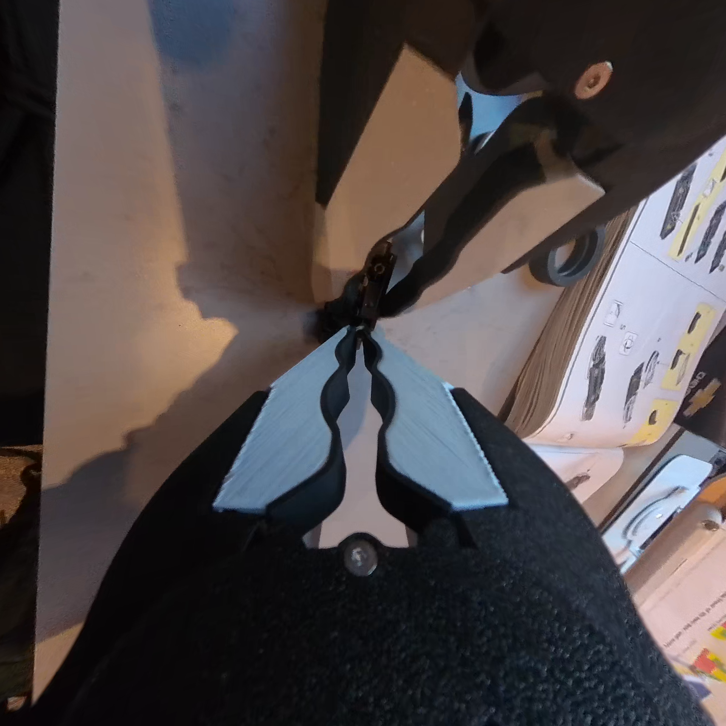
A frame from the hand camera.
Q1. Which one is less deep in the scene, the black assembly @ x=377, y=271 or the point at x=234, y=433?
a) the point at x=234, y=433
b) the black assembly @ x=377, y=271
A1. a)

Q2. Which one is more in the foreground, the point at x=117, y=458 or the thick open instruction booklet @ x=628, y=314?
a) the point at x=117, y=458
b) the thick open instruction booklet @ x=628, y=314
A2. a)

Q3. farther from camera: the point at x=529, y=138 or the point at x=64, y=441?
a) the point at x=529, y=138
b) the point at x=64, y=441
A3. b)

Q4. Tell me the distance between the point at x=665, y=508 and the thick open instruction booklet @ x=628, y=314.
a) 18 inches
b) 38 inches
c) 8 inches
d) 4 inches
A4. a)

Q5. distance camera the point at x=706, y=169
a) 69 inches
b) 16 inches
c) 7 inches
d) 33 inches
A5. c)

Q6. Identify whichever of the point at x=665, y=508 and the point at x=5, y=381 lies farther from the camera.
a) the point at x=665, y=508
b) the point at x=5, y=381
A6. a)

